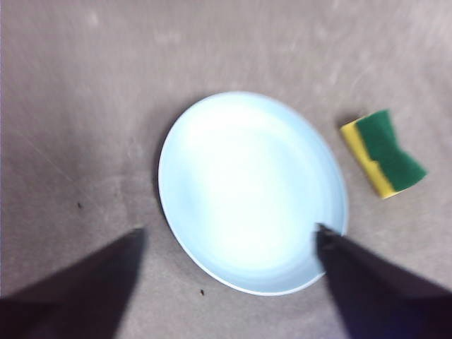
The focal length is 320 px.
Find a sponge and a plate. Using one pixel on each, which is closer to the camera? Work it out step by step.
Sponge: at (385, 152), depth ≈ 40.0 cm
Plate: at (250, 191), depth ≈ 32.8 cm
Depths: 32.8 < 40.0
Answer: plate
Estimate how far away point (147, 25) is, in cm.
36.2
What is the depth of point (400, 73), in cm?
53.4
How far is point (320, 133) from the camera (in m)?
0.409
